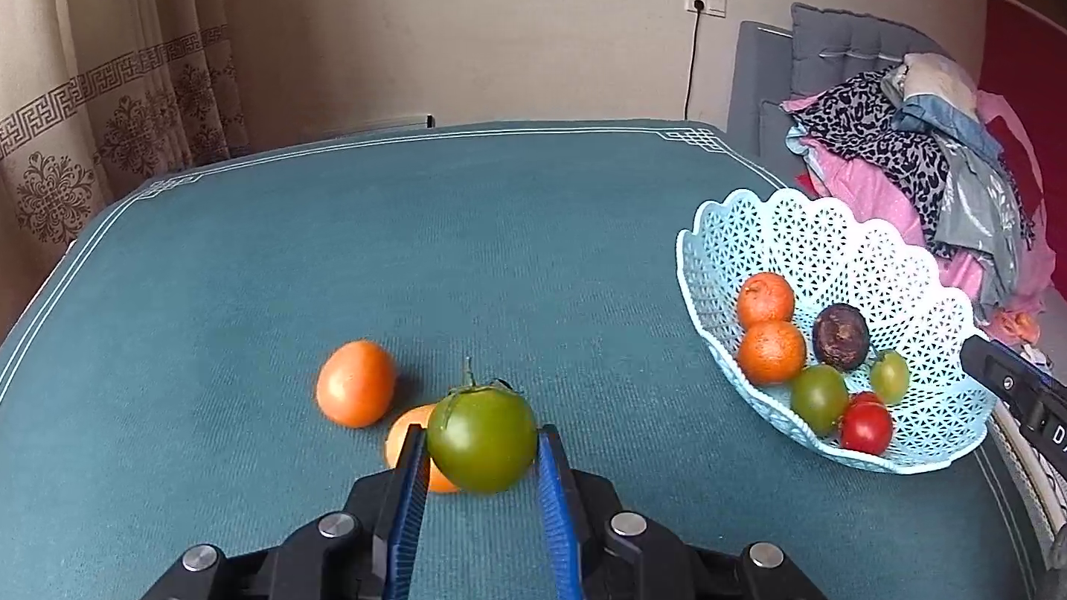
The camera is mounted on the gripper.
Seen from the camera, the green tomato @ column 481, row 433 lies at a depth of 4.4 in.
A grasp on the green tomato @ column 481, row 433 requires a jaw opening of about 1.1 in.
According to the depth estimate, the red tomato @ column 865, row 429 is 5.9 in from the camera.
